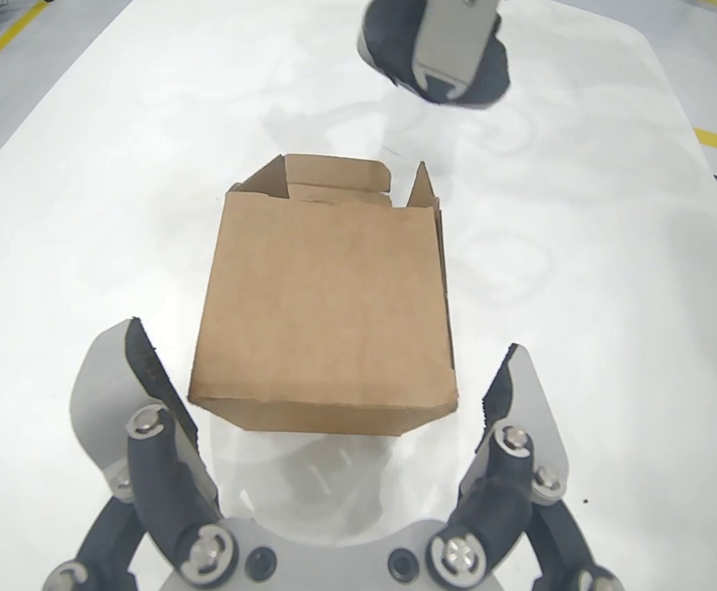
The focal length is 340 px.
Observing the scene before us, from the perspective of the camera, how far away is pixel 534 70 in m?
0.352

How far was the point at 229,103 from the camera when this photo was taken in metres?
0.276

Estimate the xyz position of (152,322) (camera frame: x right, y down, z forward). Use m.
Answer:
(-0.118, 0.015, 0.182)

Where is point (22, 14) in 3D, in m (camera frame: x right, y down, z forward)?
(-1.696, -1.453, 1.506)

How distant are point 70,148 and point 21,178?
4.1cm

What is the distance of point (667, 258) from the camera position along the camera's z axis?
0.835 ft

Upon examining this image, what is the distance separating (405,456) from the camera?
165 mm

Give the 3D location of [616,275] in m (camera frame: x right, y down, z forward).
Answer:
(0.180, -0.014, 0.239)

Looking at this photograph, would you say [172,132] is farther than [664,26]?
No

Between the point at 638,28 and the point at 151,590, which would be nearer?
the point at 151,590

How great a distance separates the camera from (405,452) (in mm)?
166

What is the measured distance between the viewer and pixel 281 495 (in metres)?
0.148

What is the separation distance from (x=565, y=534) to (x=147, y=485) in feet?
0.296

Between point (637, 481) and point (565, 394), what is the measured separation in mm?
58

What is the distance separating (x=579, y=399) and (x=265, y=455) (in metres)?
0.179

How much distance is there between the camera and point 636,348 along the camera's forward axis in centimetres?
21.3

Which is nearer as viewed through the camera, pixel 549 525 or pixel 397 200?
pixel 549 525

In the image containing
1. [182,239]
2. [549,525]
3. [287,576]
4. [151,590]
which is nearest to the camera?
[287,576]

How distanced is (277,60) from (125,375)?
329 mm

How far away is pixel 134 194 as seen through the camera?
0.732ft

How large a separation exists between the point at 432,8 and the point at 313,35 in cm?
28.2

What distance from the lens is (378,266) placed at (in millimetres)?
130

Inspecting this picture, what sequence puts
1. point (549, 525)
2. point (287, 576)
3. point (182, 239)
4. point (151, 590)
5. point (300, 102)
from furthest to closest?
point (300, 102), point (182, 239), point (151, 590), point (549, 525), point (287, 576)
